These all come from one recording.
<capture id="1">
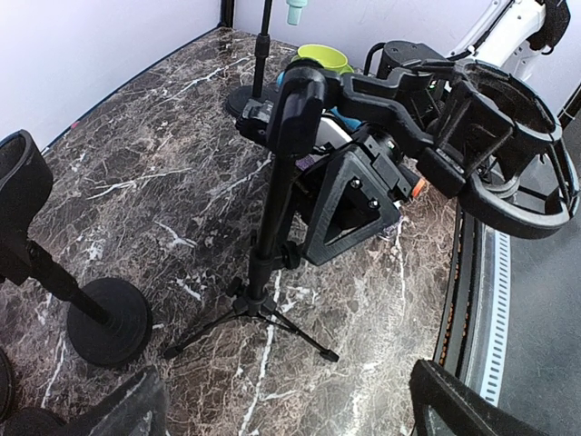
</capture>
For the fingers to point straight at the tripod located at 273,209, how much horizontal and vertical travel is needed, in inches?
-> 0.3 in to the left and 0.6 in up
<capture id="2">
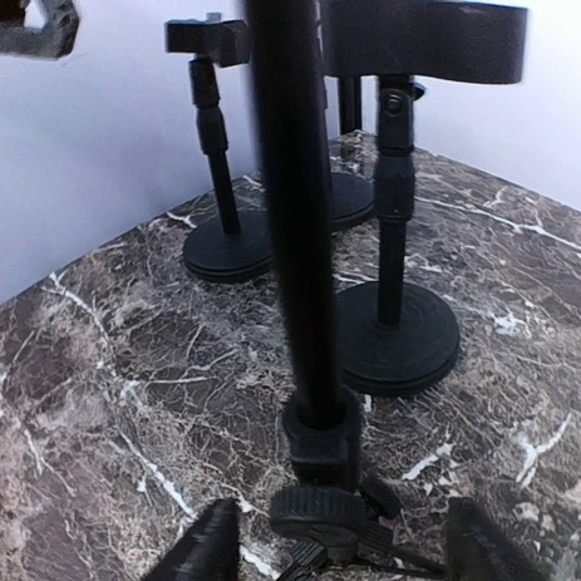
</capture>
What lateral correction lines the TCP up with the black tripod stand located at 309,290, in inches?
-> 0.2 in to the left
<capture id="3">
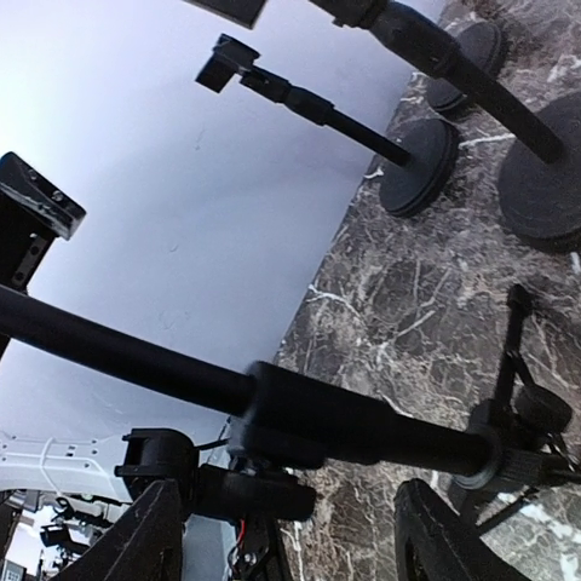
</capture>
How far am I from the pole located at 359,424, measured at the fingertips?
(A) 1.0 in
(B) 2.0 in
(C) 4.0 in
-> (A) 1.0 in
